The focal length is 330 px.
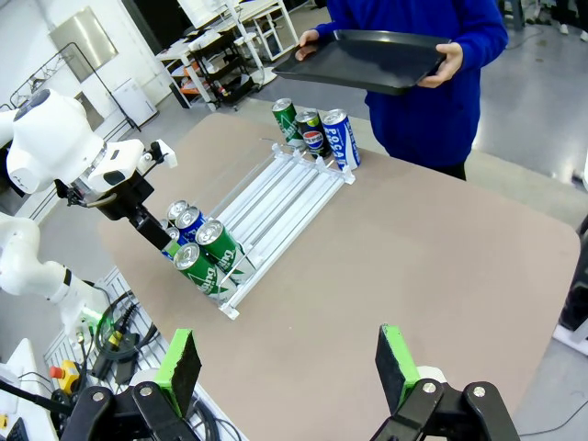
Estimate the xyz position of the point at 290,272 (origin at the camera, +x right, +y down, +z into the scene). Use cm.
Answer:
(-0.7, 8.0, 60.6)

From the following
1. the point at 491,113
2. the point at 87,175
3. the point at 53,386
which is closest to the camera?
the point at 87,175

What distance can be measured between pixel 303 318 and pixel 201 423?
0.359 metres

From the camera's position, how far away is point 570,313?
3.205ft

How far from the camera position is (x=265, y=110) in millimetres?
2822

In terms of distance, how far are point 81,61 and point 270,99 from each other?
2.537m

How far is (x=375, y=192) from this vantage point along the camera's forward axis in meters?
0.649

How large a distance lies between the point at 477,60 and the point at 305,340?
612 millimetres

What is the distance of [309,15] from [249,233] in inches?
183.04

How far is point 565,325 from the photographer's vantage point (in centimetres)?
100.5

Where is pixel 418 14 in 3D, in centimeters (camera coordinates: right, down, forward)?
(26.3, -45.6, 57.2)

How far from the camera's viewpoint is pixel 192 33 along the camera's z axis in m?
3.038

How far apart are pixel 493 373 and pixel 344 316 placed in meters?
0.250

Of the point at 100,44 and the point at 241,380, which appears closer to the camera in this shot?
the point at 241,380

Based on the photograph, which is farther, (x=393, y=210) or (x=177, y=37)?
(x=177, y=37)

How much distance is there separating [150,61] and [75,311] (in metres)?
4.041

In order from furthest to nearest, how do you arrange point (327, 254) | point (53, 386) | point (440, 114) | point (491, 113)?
point (491, 113)
point (53, 386)
point (440, 114)
point (327, 254)

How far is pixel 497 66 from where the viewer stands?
217.0cm

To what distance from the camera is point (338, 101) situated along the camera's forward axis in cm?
252.3

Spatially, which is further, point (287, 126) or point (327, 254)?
point (287, 126)

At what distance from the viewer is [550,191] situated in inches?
55.39

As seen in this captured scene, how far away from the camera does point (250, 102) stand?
3035mm

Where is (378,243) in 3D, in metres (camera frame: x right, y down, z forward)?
(0.147, 0.027, 0.578)
